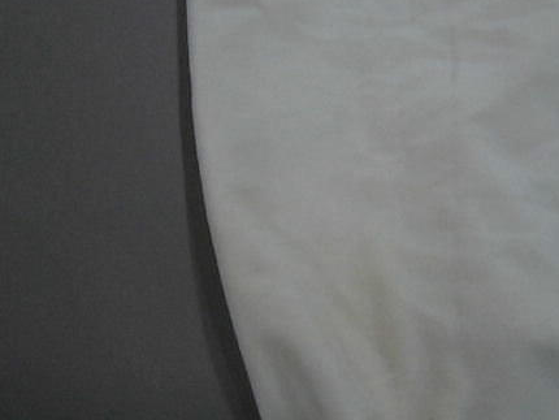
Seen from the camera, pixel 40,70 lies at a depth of 18.0cm.
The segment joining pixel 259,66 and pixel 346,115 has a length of 3.1cm.
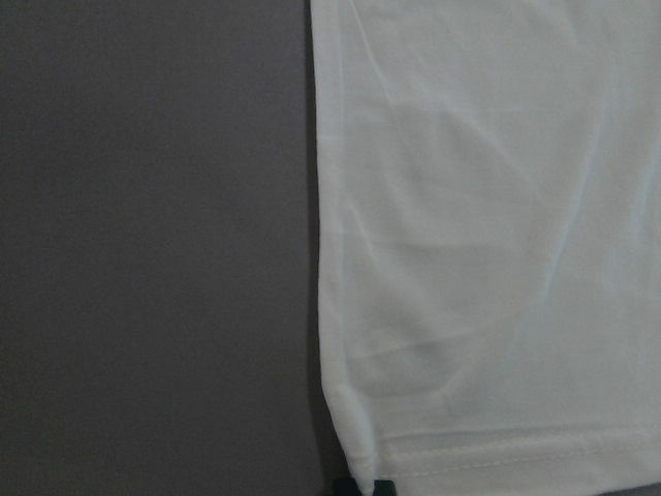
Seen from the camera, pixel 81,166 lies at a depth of 15.0cm.
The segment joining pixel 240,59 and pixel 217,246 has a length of 6.4cm.
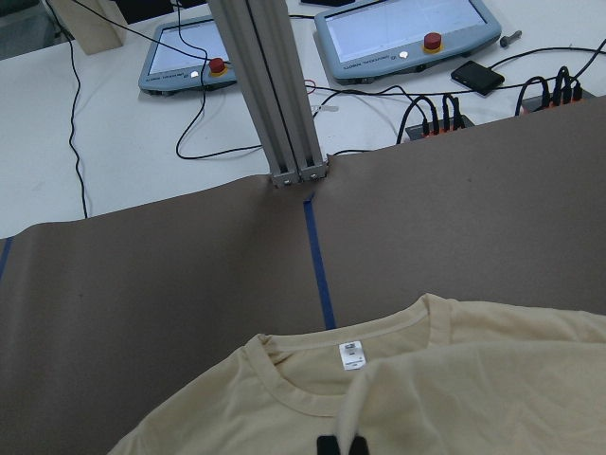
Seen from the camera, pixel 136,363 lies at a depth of 44.5cm.
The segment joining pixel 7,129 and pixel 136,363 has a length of 74.2cm.
